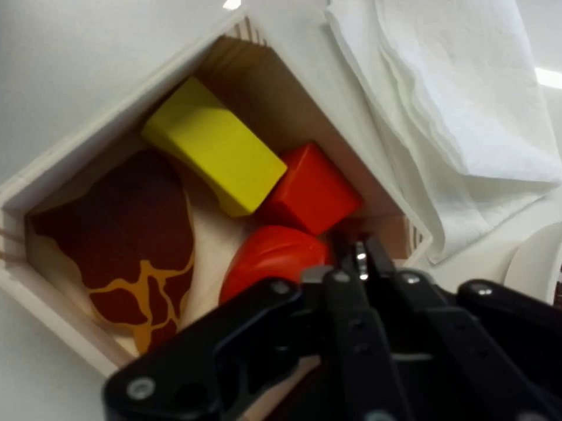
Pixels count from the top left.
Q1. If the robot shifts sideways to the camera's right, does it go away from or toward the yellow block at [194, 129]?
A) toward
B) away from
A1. B) away from

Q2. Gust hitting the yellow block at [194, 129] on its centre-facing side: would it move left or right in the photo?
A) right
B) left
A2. B) left

